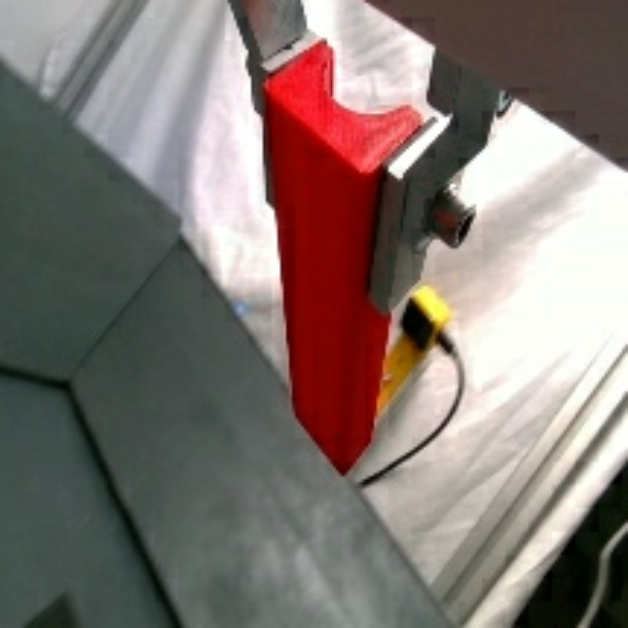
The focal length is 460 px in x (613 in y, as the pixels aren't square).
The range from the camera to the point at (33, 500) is 34.8cm.
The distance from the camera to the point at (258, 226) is 68.9cm.
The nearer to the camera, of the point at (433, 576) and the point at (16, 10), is the point at (433, 576).
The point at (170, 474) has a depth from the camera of 44.0cm.
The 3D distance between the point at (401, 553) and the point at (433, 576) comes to 10.0cm.
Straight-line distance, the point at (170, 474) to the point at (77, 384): 12.9cm.
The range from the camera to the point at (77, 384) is 47.3cm.
